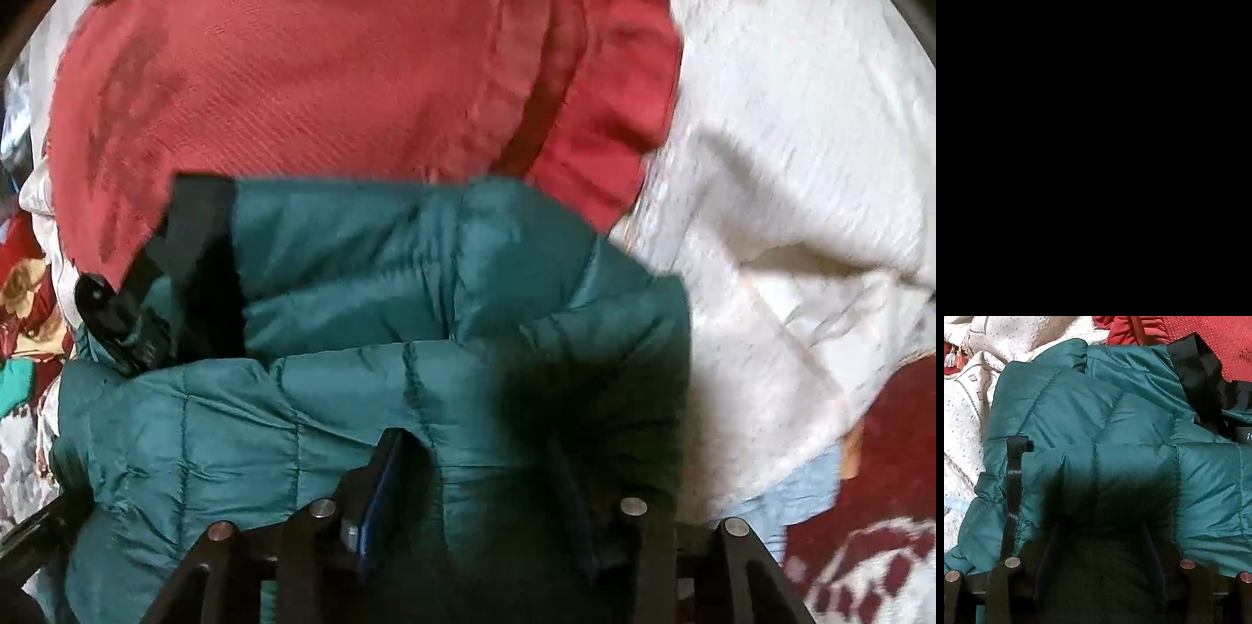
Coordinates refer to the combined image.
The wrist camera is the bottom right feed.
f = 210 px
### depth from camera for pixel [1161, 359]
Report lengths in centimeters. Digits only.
15.4

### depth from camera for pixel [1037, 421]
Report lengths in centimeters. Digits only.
12.9

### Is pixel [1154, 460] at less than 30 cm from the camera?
Yes

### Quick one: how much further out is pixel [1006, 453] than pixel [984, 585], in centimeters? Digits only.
4.5

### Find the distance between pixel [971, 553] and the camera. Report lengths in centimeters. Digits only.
10.3

